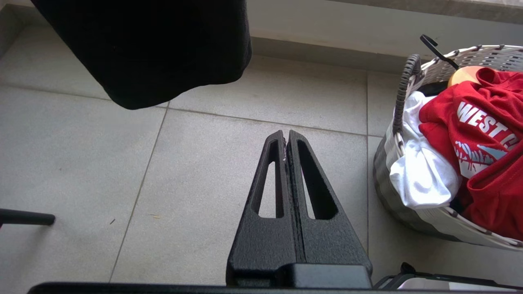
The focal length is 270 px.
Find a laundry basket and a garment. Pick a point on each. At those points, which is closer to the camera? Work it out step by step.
Laundry basket: at (438, 221), depth ~ 42.7 cm
Garment: at (471, 119), depth ~ 34.6 cm
Comparison: 34.6 < 42.7
Closer: garment
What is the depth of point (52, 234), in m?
0.642
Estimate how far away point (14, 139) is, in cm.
72.9
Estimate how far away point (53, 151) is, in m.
0.720
